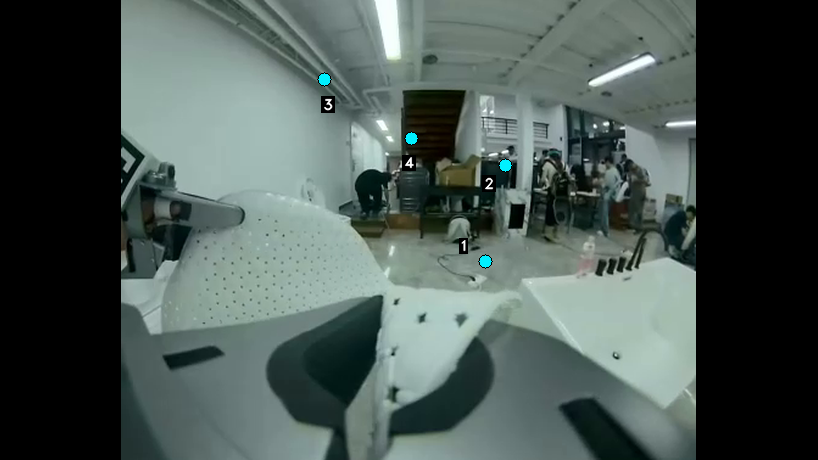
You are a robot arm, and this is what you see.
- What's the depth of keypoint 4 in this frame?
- 427 centimetres
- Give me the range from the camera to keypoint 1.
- 225 centimetres
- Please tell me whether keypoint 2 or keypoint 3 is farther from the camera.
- keypoint 2
